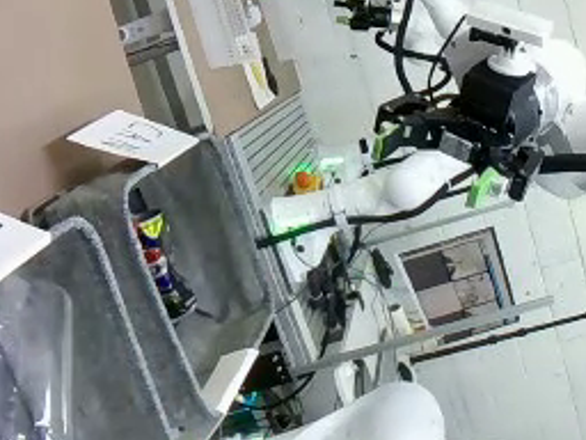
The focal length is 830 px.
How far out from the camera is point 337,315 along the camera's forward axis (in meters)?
2.293

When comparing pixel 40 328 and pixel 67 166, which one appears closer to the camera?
pixel 40 328

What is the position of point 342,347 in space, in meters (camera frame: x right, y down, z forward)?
(0.133, 0.349, 2.266)

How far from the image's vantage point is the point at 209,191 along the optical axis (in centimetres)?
93.8

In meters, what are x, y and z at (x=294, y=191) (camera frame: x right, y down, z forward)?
(0.002, -0.075, 2.182)

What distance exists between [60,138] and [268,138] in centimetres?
145.1

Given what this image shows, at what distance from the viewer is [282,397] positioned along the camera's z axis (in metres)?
2.170

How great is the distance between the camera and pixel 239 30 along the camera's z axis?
6.936 ft

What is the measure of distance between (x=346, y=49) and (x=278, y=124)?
4.038ft

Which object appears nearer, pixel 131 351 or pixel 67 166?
pixel 131 351

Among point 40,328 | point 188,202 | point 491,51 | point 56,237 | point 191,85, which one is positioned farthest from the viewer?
point 191,85

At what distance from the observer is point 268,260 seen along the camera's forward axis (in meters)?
1.941

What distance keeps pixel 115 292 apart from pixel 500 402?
340.4 centimetres

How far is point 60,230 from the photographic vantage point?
0.560 meters

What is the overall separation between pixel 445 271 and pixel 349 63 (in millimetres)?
1114

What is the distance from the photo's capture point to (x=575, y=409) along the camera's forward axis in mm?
3665

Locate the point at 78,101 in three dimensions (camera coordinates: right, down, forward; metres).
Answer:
(-0.228, -0.125, 0.859)

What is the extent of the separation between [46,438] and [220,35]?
60.17 inches

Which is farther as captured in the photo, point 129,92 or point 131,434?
point 129,92

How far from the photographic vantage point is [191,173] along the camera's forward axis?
3.067ft

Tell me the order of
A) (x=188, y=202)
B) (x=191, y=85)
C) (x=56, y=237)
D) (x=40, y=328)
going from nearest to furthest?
1. (x=56, y=237)
2. (x=40, y=328)
3. (x=188, y=202)
4. (x=191, y=85)

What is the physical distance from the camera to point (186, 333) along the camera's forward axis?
91.6 cm

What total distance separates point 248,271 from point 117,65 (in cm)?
29.4
